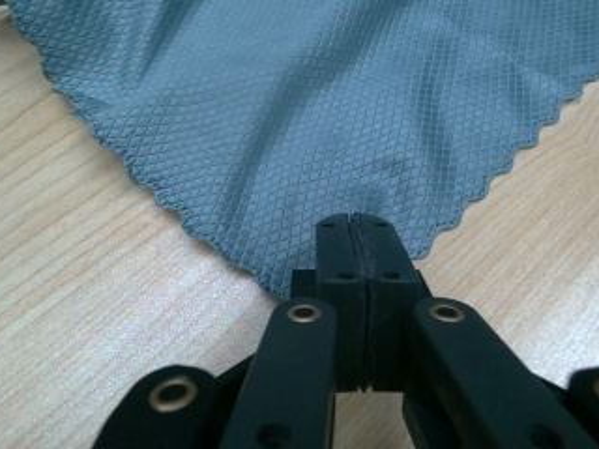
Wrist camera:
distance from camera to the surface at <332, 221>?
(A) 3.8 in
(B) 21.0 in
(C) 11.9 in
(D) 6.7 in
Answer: (A) 3.8 in
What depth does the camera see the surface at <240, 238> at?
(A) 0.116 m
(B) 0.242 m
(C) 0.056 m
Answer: (A) 0.116 m
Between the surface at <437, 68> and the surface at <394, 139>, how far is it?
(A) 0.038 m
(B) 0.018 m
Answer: (A) 0.038 m
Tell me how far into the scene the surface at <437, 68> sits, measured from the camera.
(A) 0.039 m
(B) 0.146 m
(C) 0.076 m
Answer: (B) 0.146 m
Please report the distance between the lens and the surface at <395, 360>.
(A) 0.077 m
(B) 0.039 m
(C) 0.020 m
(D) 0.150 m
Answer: (A) 0.077 m
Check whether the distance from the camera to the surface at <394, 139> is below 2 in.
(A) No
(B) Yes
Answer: (A) No
